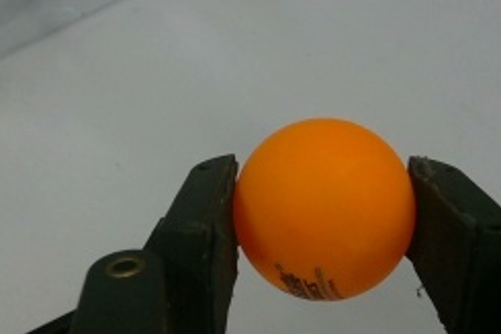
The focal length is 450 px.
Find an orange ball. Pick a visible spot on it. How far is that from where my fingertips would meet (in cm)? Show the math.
Where the fingertips would meet: pixel (320, 191), depth ~ 11.2 cm
Orange ball: pixel (324, 201), depth ~ 7.1 cm
Forward = object depth - fingertip depth = 7.1 - 11.2 = -4.1 cm
Right of the fingertips ~ -0.3 cm
Down from the fingertips ~ -0.1 cm
Distance = sqrt(forward**2 + right**2 + down**2) = sqrt((-4.1)**2 + (-0.3)**2 + (-0.1)**2) = 4.1 cm
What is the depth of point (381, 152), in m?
0.078
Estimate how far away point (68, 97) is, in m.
0.233
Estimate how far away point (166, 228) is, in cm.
6.9
